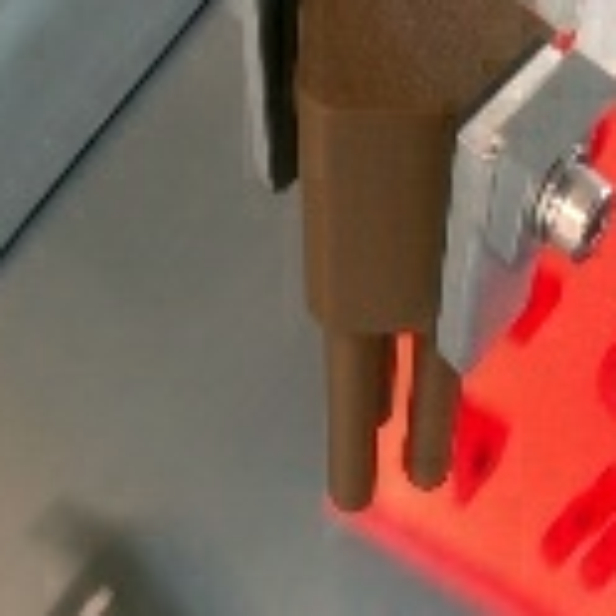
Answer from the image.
- How far off is the point at (275, 484) from whoever took this picture?
1: 45.5 cm
2: 10.5 cm
3: 94.8 cm
4: 21.8 cm
- 1
- In three-dimensional space, how far apart are the point at (275, 484) and the point at (136, 315)?
1: 12.6 cm
2: 54.9 cm
3: 26.4 cm
- 1
- What's the camera depth reading for the point at (161, 459)?
1: 91.4 cm
2: 47.5 cm
- 2
- Checking: how far is the point at (2, 216) from my camera right now?
1: 52.8 cm
2: 78.6 cm
- 1
- Has the point at (52, 494) got more than 23 cm of space between it and the camera?
1: No
2: Yes
- 2
- From the point at (52, 494), how far is the point at (161, 459)?
1: 15.5 cm
2: 7.3 cm
- 2
